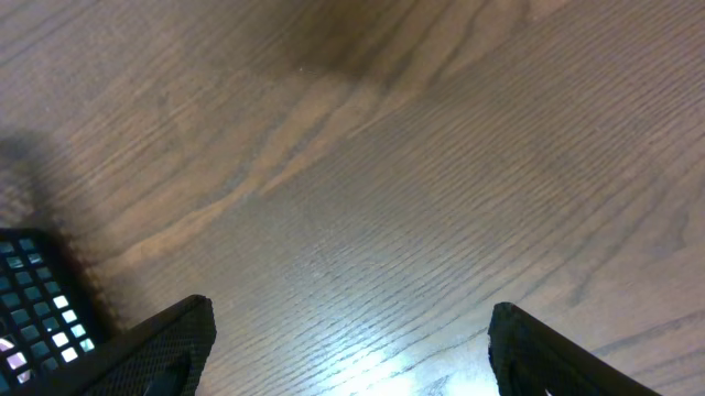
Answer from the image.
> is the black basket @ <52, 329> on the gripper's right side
no
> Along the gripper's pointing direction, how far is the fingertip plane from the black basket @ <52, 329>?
4 in along the approach axis.
